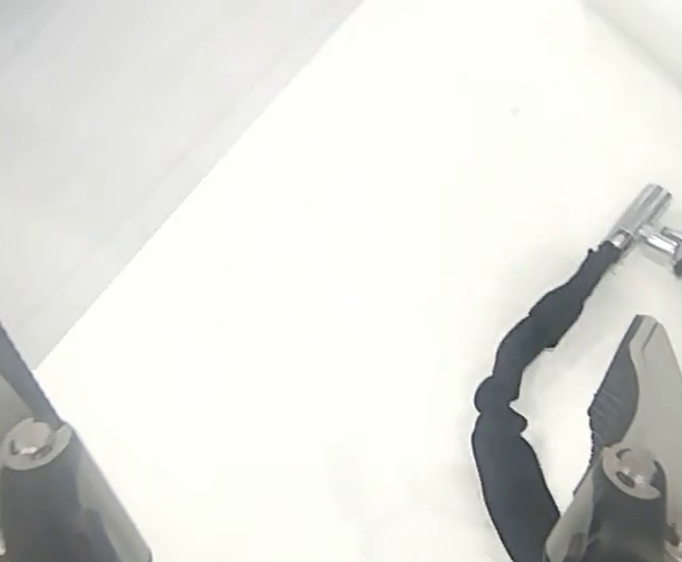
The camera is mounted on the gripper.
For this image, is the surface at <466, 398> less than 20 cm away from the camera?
no
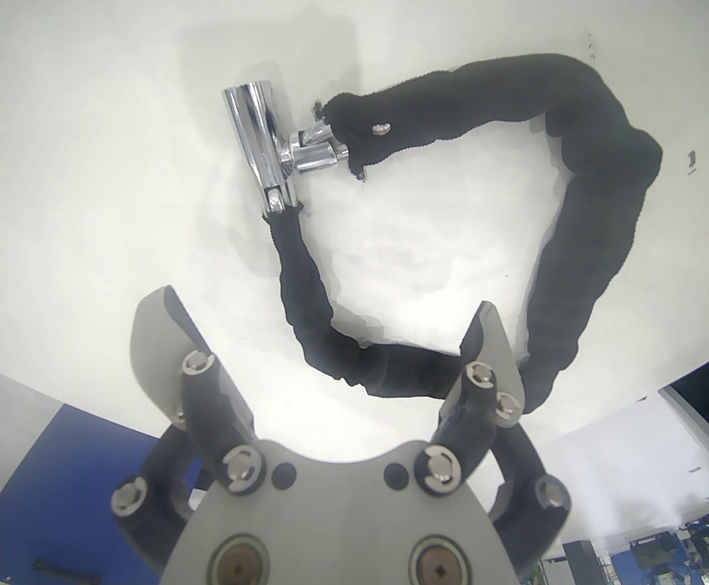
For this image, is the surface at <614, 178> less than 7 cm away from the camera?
no
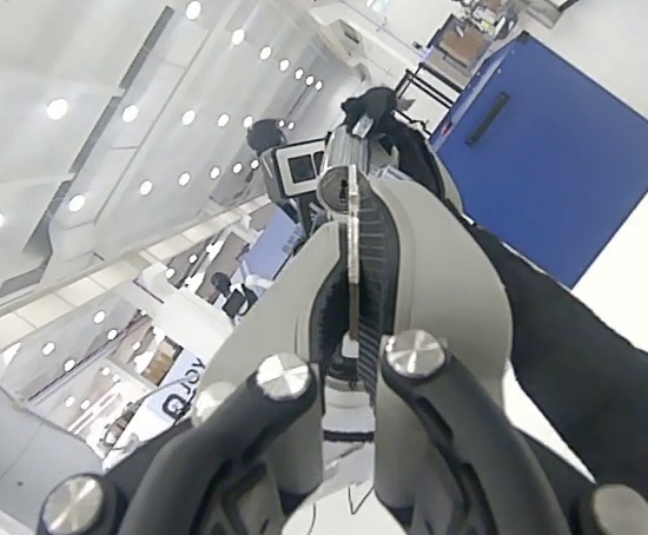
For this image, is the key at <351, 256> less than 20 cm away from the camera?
yes
